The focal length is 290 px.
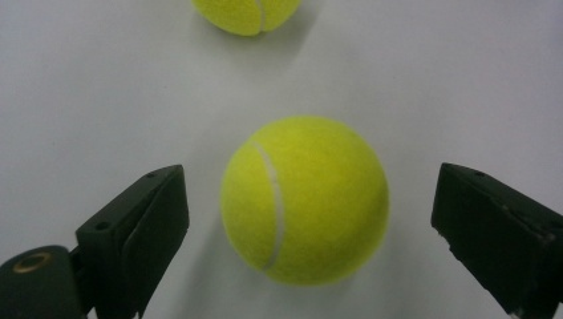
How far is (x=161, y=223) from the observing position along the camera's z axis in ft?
0.260

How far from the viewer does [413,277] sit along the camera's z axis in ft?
0.487

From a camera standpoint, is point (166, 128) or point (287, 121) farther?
point (166, 128)

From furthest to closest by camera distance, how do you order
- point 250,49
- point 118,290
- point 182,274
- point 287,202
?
point 250,49 → point 182,274 → point 287,202 → point 118,290

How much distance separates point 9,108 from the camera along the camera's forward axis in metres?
0.147

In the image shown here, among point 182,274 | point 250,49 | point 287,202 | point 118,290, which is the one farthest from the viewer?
point 250,49

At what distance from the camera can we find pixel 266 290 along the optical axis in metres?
0.139

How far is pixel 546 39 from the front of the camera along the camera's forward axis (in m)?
0.203

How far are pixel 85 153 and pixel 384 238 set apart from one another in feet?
0.528

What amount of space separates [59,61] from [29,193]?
7.3 centimetres

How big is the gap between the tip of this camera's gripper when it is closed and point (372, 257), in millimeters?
67

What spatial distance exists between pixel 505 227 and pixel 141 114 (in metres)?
0.161

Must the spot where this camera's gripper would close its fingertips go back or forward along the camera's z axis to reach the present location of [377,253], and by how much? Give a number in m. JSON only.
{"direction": "forward", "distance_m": 0.036}

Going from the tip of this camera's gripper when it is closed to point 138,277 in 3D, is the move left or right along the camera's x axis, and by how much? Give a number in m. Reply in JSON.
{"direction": "left", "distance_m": 0.043}

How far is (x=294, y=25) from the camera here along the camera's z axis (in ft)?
0.597

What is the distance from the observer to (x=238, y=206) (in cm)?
9.6

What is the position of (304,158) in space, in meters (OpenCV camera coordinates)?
(0.007, 0.000, 0.092)

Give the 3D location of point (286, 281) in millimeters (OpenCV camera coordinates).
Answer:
(2, 43, 101)

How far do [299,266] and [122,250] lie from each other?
0.175 ft

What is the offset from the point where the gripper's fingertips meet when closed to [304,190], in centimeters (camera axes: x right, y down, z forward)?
(-0.3, 0.2, -2.5)

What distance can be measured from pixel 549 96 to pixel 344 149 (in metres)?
0.185

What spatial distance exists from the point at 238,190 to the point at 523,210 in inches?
3.03

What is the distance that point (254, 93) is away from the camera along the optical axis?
16.6 centimetres

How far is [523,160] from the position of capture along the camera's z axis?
6.88 inches

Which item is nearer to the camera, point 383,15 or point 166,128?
point 166,128

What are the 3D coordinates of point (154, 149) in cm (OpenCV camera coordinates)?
(-6.7, -0.5, 15.1)

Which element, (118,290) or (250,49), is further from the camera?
(250,49)
